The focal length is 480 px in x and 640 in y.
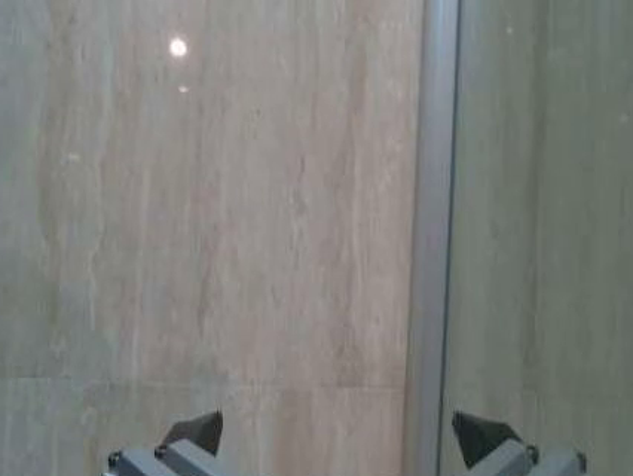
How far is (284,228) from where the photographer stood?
21.49 inches

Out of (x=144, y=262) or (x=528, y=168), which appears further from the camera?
(x=528, y=168)

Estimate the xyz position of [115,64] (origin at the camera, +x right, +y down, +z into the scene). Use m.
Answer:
(-0.211, -0.136, 0.508)

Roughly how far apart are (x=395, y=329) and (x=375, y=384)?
55mm

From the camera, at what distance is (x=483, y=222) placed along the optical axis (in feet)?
1.909

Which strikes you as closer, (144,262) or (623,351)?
(144,262)

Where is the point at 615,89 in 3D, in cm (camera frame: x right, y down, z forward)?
(40.7, -15.0, 66.2)

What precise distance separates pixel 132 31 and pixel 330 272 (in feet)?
0.946

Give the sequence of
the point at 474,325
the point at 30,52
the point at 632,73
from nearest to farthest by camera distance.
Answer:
the point at 30,52
the point at 474,325
the point at 632,73

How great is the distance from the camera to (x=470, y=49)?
56.1 centimetres

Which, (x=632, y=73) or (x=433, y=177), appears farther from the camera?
(x=632, y=73)

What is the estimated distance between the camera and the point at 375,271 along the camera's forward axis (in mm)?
570

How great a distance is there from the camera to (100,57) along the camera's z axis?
0.505 meters

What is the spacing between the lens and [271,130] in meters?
0.545

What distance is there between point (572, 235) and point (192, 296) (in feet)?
1.611

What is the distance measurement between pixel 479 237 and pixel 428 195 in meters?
0.078

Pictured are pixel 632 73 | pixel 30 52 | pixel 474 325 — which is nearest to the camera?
pixel 30 52

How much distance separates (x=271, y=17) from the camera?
0.547m

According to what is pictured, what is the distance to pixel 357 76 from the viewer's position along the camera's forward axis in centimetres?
56.9

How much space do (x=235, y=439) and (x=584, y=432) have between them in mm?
459

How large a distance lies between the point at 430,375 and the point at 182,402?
0.907ft

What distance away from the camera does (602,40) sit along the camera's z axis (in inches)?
25.91

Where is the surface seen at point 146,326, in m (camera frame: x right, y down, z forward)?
(-0.182, 0.071, 0.509)
